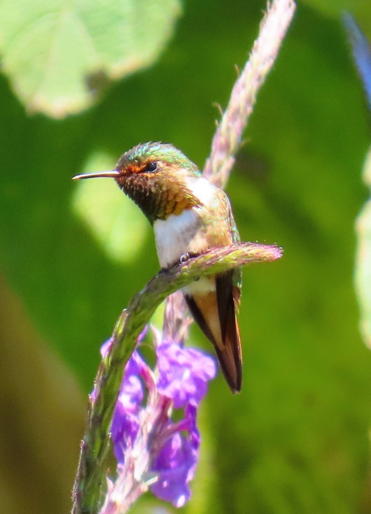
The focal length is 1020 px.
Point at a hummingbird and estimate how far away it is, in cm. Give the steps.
Location: (188, 237)
Edge pixels: (147, 144), (241, 385)
Size in the image = sqrt((241 - 147)^2 + (385 - 144)^2) = 259 px
Real size: about 6.2 cm
Distance = focal length * real size / size in the image = 1020 * 6.2 / 259 = 24.4 cm
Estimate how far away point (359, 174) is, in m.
0.301
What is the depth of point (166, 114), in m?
0.304
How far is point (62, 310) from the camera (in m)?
0.274
